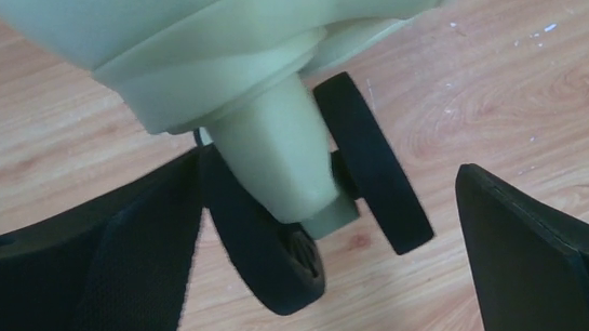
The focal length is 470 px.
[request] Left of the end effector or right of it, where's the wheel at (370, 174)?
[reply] Right
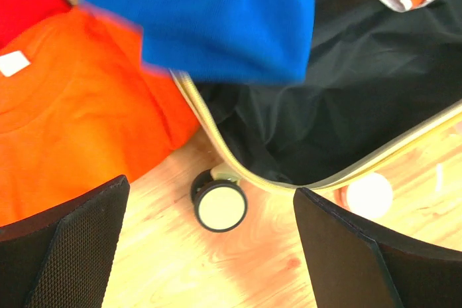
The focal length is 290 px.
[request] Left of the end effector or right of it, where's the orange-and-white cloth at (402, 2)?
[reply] Right
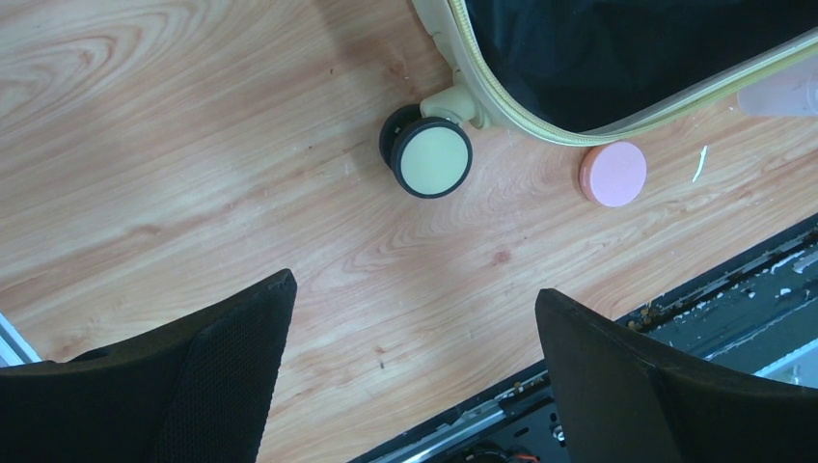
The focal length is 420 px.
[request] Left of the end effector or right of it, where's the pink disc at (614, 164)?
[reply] Right
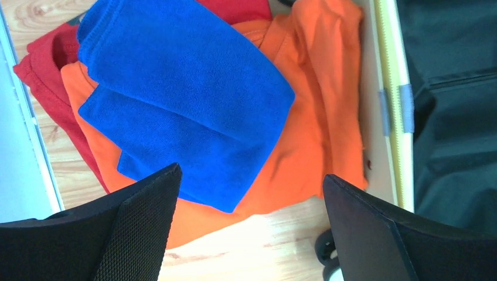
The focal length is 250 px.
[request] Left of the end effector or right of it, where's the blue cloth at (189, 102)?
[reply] Left
